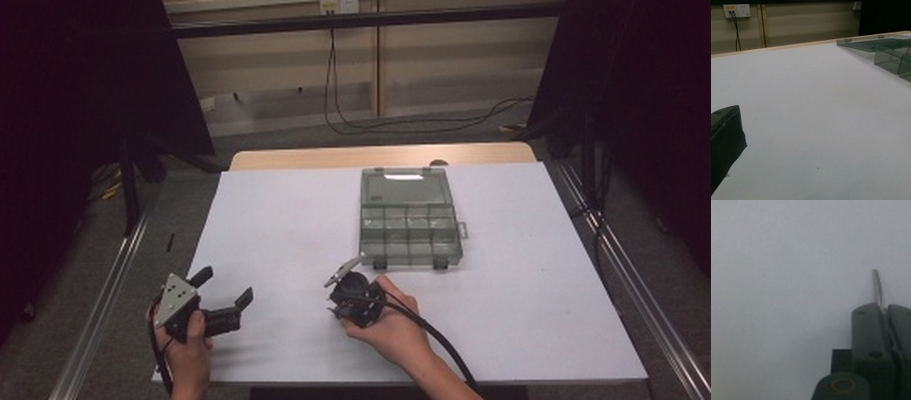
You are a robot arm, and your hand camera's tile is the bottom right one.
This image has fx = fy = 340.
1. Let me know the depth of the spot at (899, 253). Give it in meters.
It's roughly 0.120 m from the lens.
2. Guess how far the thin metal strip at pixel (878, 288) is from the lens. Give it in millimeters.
119 mm from the camera.
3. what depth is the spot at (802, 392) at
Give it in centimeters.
About 11.5 cm.
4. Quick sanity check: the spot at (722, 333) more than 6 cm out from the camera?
Yes.
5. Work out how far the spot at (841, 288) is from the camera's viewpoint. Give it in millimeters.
It's about 122 mm away.
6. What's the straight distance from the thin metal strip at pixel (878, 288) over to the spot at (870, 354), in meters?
~0.046 m
